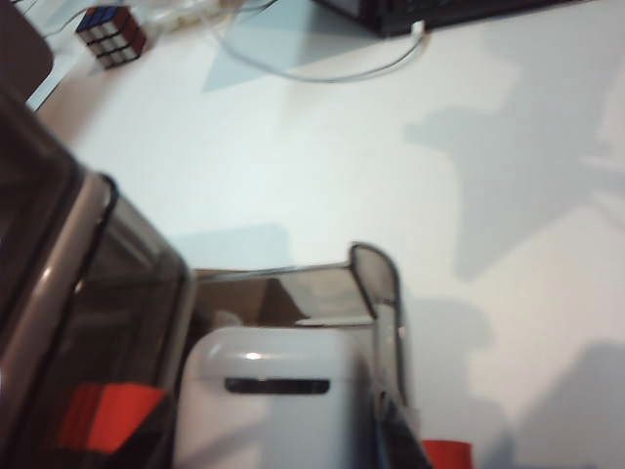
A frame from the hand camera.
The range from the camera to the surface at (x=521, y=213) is 30.2 centimetres.
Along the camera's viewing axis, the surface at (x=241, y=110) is 47.2 centimetres out.
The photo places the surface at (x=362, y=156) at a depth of 37.8 centimetres.
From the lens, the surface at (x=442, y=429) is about 23.9 centimetres away.
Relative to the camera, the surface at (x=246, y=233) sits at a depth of 36.5 centimetres.
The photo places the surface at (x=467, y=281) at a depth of 28.4 centimetres.
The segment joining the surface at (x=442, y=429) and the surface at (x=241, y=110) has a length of 36.4 centimetres.
